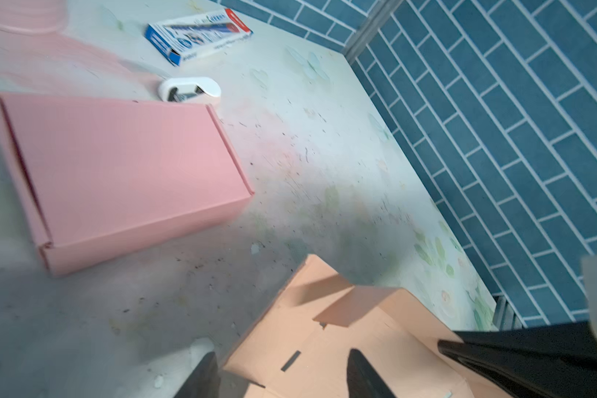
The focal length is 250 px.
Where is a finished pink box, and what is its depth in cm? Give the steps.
Location: (128, 174)
Endpoints: (14, 185), (217, 118)
Size in pixels = √((217 - 14)² + (185 - 118)²) = 214 px
Real size ≈ 15.6 cm
Distance from the camera = focal length × real size / size in pixels = 250 × 15.6 / 214 = 18.2 cm
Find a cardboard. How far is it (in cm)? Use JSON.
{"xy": [325, 316], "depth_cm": 16.4}
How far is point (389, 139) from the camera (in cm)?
62.9
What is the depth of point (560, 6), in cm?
46.4
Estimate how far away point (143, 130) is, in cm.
19.6
